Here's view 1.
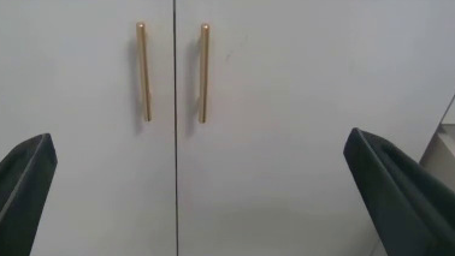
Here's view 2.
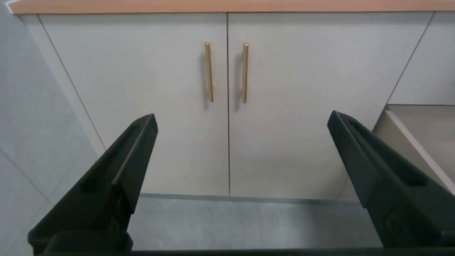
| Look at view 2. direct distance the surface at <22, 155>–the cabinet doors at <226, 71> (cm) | 50 |
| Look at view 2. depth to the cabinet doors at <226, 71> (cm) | 55 |
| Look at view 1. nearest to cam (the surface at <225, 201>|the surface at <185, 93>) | surface at <185, 93> |
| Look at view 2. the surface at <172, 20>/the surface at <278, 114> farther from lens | surface at <278, 114> |
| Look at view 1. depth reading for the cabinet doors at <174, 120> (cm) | 61 |
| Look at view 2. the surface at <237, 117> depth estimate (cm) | 63 |
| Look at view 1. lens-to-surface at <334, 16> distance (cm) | 53 |
